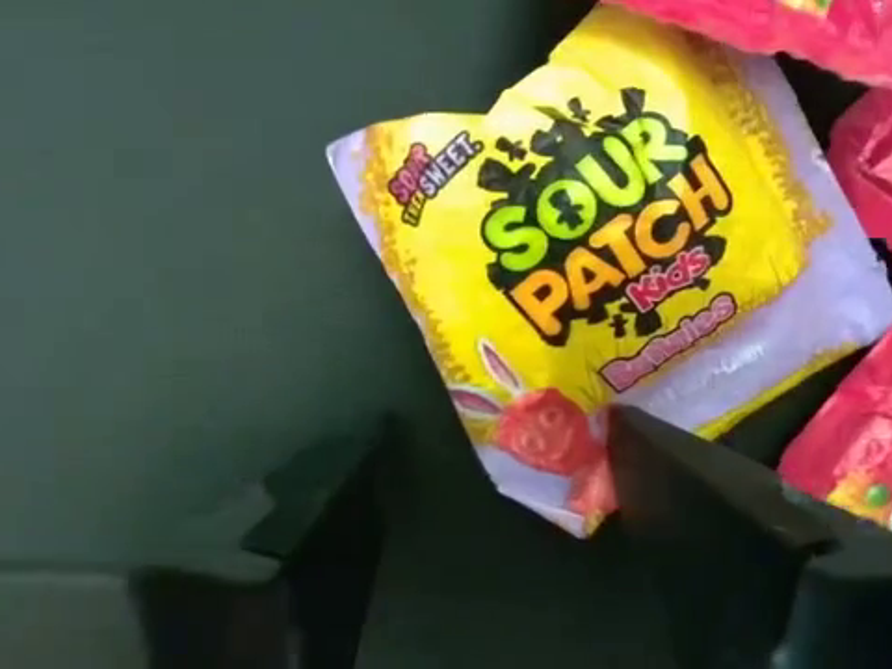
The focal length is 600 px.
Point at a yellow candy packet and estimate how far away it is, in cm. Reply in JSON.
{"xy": [595, 222], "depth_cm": 8.1}
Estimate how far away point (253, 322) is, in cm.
9.4
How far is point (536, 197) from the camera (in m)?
0.081
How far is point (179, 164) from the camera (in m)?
0.094
